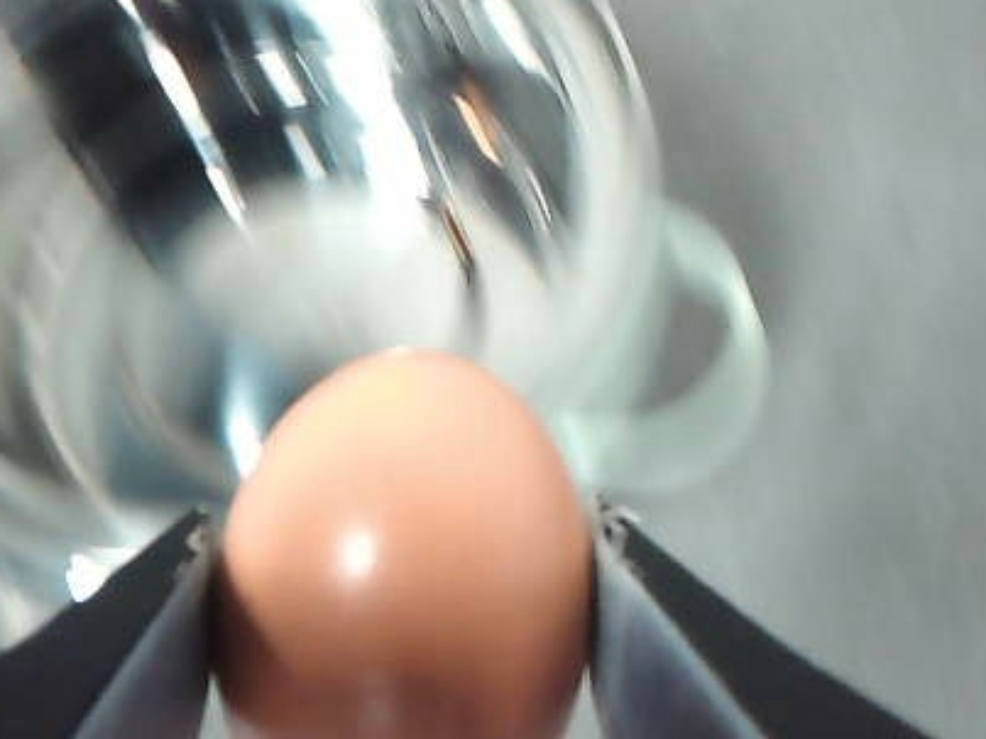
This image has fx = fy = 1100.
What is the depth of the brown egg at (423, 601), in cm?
11.5
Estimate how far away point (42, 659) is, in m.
0.091
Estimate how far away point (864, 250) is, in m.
0.418
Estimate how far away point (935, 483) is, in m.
0.380
